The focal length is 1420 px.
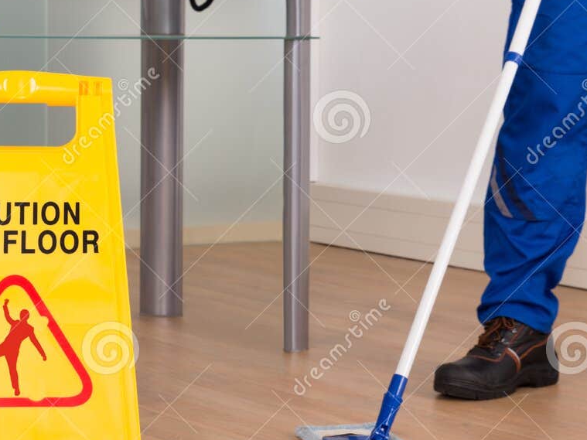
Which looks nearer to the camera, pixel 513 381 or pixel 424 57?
pixel 513 381

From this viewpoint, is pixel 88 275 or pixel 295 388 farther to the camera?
pixel 295 388

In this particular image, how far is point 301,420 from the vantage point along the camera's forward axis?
2.24 m

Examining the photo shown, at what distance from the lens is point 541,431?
7.22 ft

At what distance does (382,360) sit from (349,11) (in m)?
2.07

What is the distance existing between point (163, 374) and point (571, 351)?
820 millimetres

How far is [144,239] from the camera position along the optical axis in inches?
127

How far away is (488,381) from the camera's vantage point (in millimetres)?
2397

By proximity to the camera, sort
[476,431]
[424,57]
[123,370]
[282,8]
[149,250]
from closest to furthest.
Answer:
1. [123,370]
2. [476,431]
3. [282,8]
4. [149,250]
5. [424,57]

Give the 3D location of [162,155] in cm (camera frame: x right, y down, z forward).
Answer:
(-29, -14, 316)

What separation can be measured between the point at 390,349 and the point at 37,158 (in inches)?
57.4

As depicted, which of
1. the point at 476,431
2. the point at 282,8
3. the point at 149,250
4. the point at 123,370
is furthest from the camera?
the point at 149,250

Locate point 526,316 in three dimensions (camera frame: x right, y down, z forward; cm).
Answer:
(40, 17, 248)

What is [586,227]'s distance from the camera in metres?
3.67

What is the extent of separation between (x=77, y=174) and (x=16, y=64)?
2.71m

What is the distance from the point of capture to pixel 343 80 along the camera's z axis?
459 centimetres

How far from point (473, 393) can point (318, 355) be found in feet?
1.46

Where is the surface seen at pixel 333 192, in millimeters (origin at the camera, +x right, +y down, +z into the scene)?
(127, -86, 4537)

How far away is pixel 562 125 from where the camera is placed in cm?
242

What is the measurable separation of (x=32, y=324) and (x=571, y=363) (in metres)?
1.51

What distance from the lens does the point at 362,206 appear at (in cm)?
441

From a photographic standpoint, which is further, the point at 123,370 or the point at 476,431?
the point at 476,431

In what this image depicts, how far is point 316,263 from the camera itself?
4084 mm
